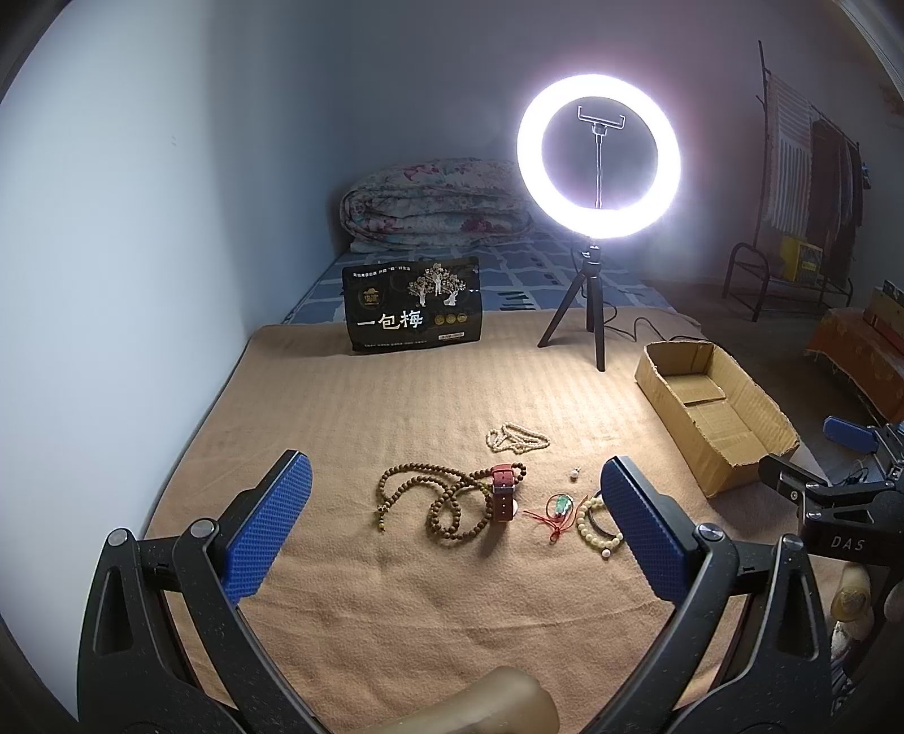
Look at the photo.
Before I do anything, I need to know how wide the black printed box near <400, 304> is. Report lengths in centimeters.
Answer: 15.0 centimeters wide.
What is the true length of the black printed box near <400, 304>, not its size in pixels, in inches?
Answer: 9.3 inches, roughly.
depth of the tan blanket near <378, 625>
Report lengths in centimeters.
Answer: The depth is 23.2 centimeters.
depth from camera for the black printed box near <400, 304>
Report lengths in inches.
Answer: Looks like 23.0 inches.
